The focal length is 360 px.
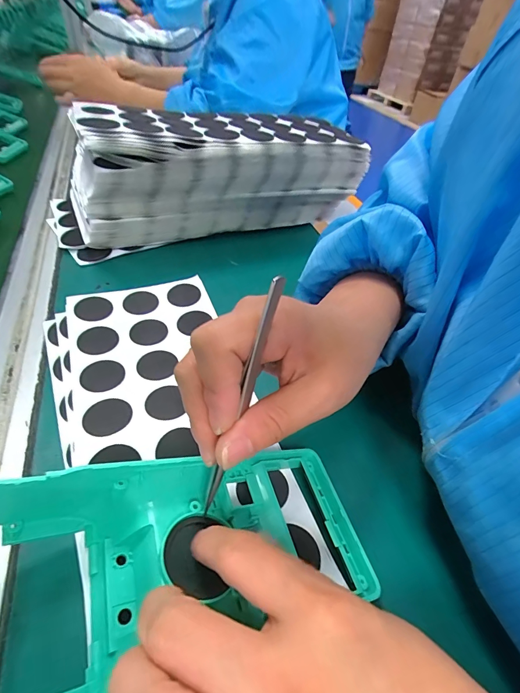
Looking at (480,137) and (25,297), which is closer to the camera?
(480,137)

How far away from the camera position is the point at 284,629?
0.107 m

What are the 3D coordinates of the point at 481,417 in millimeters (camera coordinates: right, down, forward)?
(98, 31, 158)

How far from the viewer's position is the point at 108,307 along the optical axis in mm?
303

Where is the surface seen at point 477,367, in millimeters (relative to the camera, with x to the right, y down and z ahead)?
(102, 10, 168)

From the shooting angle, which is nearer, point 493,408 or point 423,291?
point 493,408

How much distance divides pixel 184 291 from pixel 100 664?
254 millimetres

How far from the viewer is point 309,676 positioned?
97mm

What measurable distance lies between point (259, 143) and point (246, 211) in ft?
0.230

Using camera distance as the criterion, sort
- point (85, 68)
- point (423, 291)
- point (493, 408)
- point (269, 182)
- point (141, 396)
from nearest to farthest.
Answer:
point (493, 408) < point (423, 291) < point (141, 396) < point (269, 182) < point (85, 68)

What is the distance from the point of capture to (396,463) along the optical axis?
0.230m

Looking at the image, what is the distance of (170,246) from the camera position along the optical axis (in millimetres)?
400

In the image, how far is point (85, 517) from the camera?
0.578 ft

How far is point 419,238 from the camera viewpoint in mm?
208

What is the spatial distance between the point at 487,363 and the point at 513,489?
54 millimetres

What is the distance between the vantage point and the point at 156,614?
0.358 feet

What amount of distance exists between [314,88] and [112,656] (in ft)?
2.831

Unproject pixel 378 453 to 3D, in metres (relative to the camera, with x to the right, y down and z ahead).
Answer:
(0.076, 0.069, 0.231)

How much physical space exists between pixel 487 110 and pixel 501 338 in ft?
0.374

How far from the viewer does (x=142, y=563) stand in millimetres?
164

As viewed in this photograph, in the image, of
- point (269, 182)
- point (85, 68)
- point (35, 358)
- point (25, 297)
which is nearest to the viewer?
point (35, 358)

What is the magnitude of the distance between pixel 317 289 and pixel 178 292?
131 millimetres

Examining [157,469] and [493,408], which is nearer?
[493,408]
